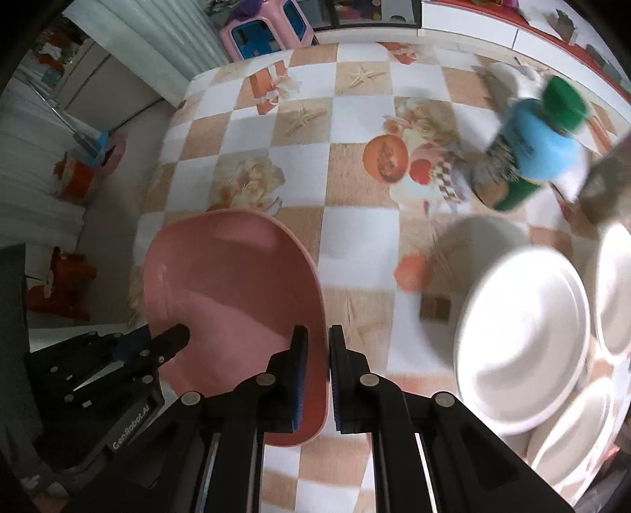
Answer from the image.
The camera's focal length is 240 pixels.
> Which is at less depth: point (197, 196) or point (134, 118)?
point (197, 196)
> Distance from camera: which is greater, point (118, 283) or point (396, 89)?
point (118, 283)
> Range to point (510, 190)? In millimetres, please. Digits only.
120
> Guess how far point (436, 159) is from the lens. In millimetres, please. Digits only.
176
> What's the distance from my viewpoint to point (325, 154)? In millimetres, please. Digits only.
200
